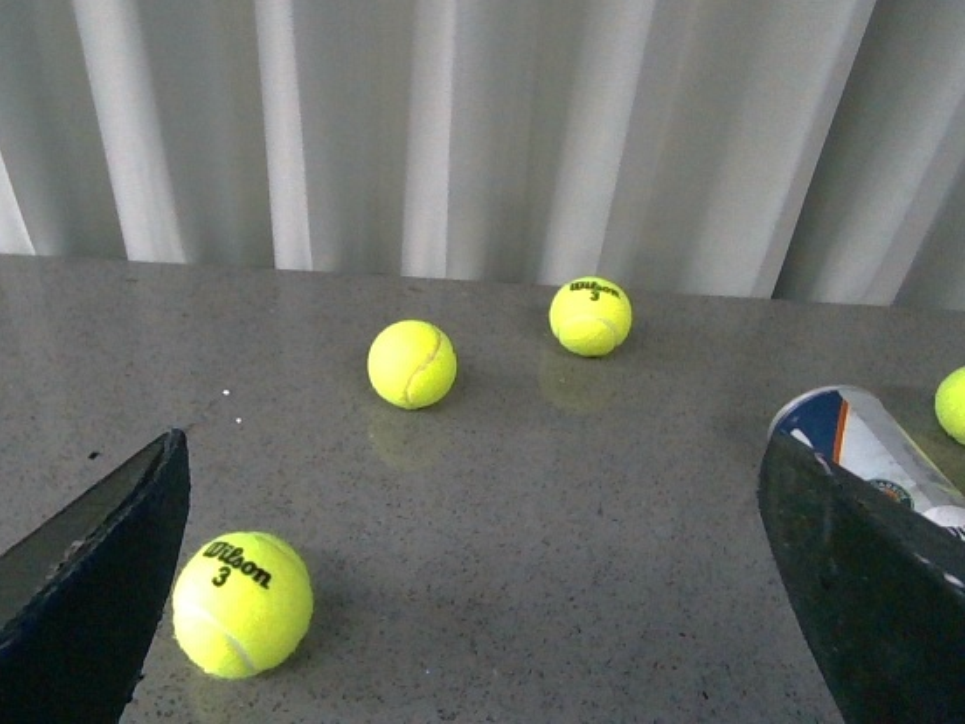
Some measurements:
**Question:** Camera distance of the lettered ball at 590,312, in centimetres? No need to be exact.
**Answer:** About 58 centimetres from the camera.

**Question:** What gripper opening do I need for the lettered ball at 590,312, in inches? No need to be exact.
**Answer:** I'd say 3 inches.

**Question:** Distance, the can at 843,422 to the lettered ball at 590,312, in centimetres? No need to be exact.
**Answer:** That's roughly 22 centimetres.

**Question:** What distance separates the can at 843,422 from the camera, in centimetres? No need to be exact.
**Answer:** About 40 centimetres.

